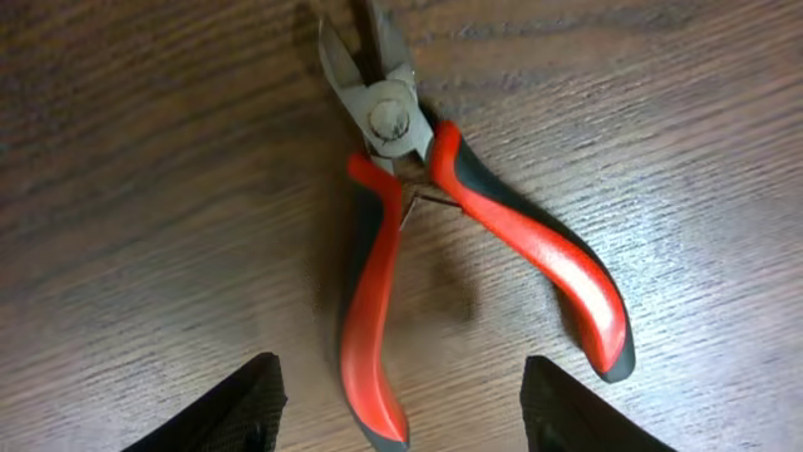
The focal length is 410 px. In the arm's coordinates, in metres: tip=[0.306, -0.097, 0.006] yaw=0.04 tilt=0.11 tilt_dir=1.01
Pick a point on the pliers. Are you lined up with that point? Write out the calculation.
Pliers: at (380, 104)
Spot straight below the gripper: (393, 332)
Offset right in the image ≈ -0.004 m
Offset up in the image ≈ 0.060 m
Image right, in the arm's axes = (cos(yaw), sin(yaw)) = (cos(0.04), sin(0.04)) = (0.999, 0.040)
Image up, in the arm's axes = (-sin(yaw), cos(yaw)) = (-0.040, 0.999)
Move = offset right × image right + offset up × image up = -0.004 × (0.999, 0.040) + 0.060 × (-0.040, 0.999) = (-0.006, 0.060) m
New position = tip + move = (0.306, -0.097) + (-0.006, 0.060) = (0.300, -0.037) m
Distance to move = √((-0.006)² + 0.060²) = 0.060 m
Lined up (within 0.02 m)? 0.060 ≥ 0.02, so no
